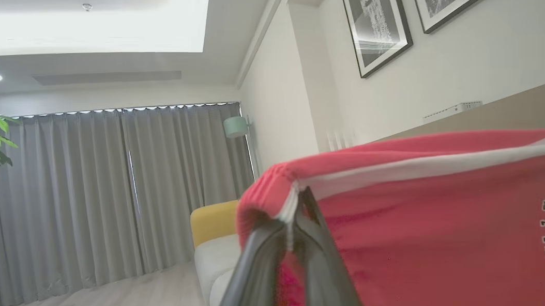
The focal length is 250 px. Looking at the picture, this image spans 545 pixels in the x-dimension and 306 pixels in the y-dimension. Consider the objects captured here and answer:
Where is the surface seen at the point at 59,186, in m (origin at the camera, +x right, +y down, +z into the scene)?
(-2.465, 0.383, 2.970)

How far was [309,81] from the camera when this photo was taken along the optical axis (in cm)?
194.2

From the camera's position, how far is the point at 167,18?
241.0cm

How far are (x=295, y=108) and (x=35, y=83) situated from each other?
9.982 feet

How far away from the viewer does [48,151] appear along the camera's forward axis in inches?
118.48

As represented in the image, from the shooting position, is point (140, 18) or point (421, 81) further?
point (140, 18)

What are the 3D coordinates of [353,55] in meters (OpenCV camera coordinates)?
(0.567, -0.682, 1.765)

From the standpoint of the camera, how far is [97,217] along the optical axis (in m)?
3.020

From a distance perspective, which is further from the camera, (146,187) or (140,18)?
(146,187)

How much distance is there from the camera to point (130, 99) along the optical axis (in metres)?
3.390

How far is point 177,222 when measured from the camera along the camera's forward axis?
326.7 centimetres

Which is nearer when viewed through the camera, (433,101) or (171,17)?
(433,101)

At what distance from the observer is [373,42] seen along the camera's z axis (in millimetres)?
1538

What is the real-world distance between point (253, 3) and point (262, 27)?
210mm

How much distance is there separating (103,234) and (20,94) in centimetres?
189.4

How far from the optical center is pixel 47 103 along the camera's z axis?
10.142 feet

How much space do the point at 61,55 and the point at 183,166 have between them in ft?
5.569

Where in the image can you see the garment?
(422, 238)
